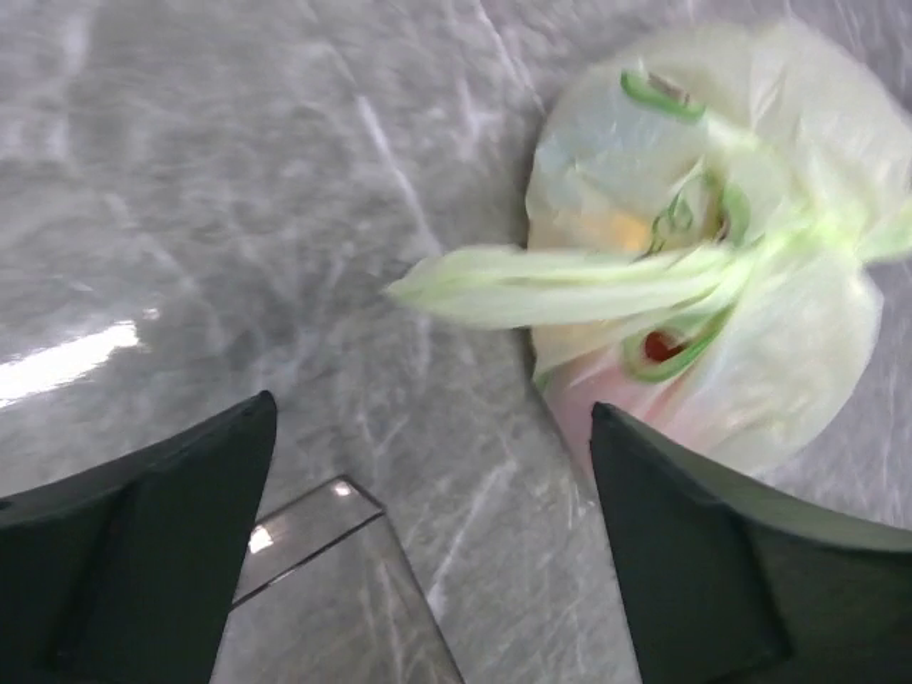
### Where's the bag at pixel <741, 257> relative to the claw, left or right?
Right.

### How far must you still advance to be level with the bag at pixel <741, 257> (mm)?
About 114 mm, forward only.

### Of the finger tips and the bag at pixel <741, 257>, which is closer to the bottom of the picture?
The finger tips are closer to the bottom edge than the bag at pixel <741, 257>.

